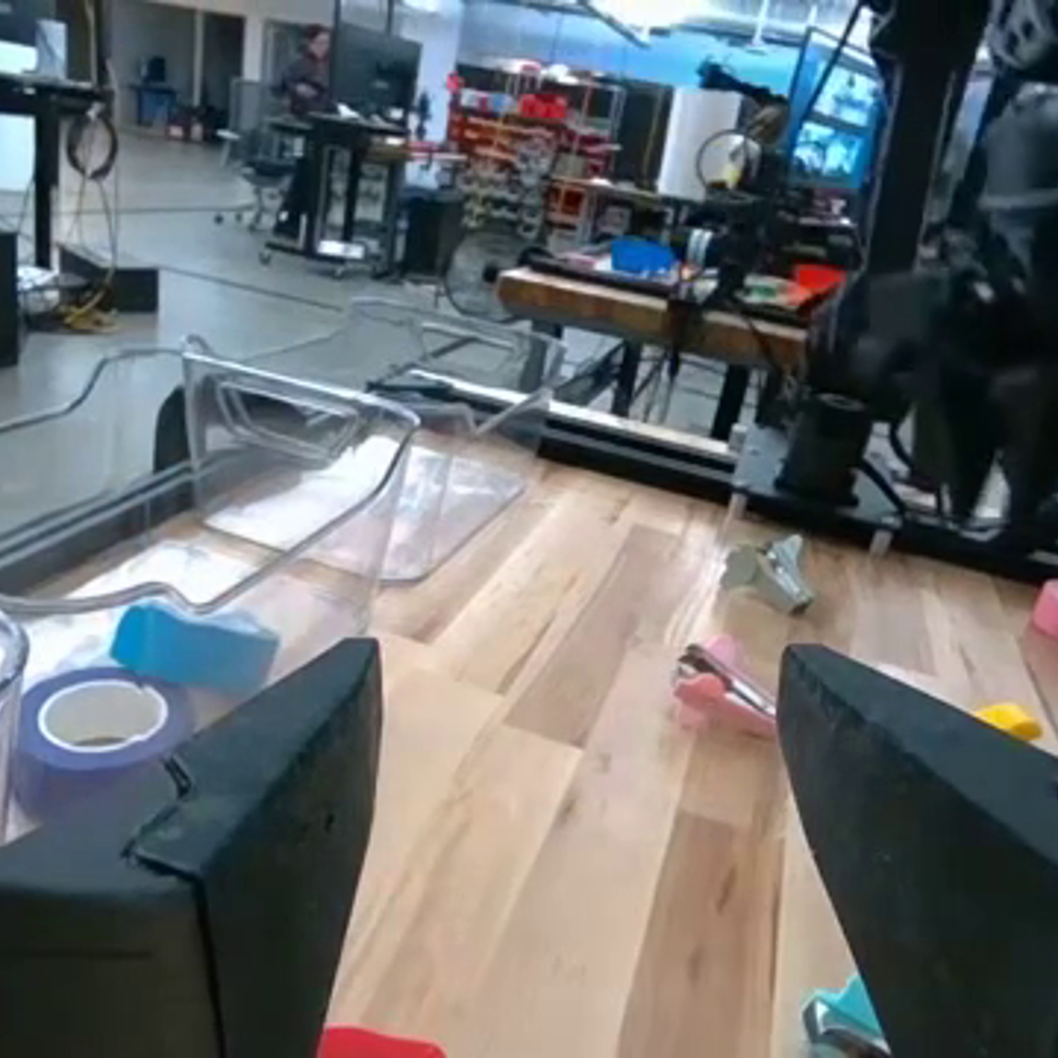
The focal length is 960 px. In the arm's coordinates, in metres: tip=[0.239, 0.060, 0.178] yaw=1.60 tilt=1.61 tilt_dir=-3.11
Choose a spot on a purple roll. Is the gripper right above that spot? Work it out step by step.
Purple roll: at (95, 730)
Going straight down, the gripper lands: below the picture
Offset right in the picture ≈ -0.130 m
Offset up in the picture ≈ 0.196 m
Picture right, in the arm's axes = (cos(yaw), sin(yaw)) = (cos(1.60), sin(1.60)) = (-0.029, 1.000)
Picture up, in the arm's axes = (-sin(yaw), cos(yaw)) = (-1.000, -0.029)
Move = offset right * picture right + offset up * picture up = -0.130 * (-0.029, 1.000) + 0.196 * (-1.000, -0.029) = (-0.192, -0.136) m
Target = tip + move = (0.239, 0.060) + (-0.192, -0.136) = (0.047, -0.076) m
Length of the move = sqrt((-0.192)^2 + (-0.136)^2) = 0.235 m
Lined up (within 0.02 m)? 0.235 >= 0.02, so no
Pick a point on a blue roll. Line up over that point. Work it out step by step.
Blue roll: at (54, 771)
Going straight down, the gripper lands: below the picture
Offset right in the picture ≈ -0.135 m
Offset up in the picture ≈ 0.175 m
Picture right, in the arm's axes = (cos(yaw), sin(yaw)) = (cos(1.60), sin(1.60)) = (-0.029, 1.000)
Picture up, in the arm's axes = (-sin(yaw), cos(yaw)) = (-1.000, -0.029)
Move = offset right * picture right + offset up * picture up = -0.135 * (-0.029, 1.000) + 0.175 * (-1.000, -0.029) = (-0.171, -0.140) m
Target = tip + move = (0.239, 0.060) + (-0.171, -0.140) = (0.068, -0.080) m
Length of the move = sqrt((-0.171)^2 + (-0.140)^2) = 0.221 m
Lined up already (within 0.02 m)? 0.221 >= 0.02, so no
